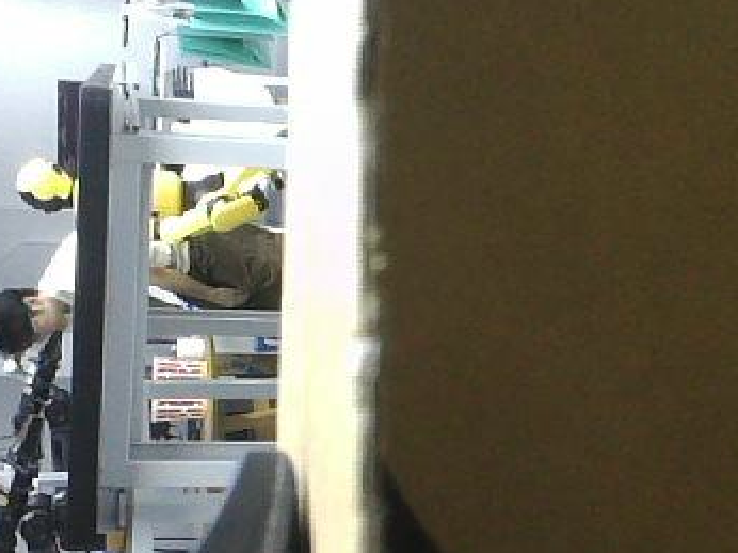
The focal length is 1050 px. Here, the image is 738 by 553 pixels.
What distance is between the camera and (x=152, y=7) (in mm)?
2953

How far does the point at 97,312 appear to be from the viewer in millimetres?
1531

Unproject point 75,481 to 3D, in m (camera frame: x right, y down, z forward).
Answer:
(-0.443, 0.310, 1.582)

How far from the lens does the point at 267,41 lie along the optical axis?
288.7 centimetres

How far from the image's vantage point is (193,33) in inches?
114.09

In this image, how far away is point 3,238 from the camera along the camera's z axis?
175.50 inches

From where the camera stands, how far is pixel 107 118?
146.5 centimetres

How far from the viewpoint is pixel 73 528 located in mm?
1600

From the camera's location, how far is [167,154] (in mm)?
1482

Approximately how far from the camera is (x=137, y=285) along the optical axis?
1.544 m

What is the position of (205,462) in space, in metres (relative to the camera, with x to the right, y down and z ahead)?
(-0.254, 0.290, 1.639)
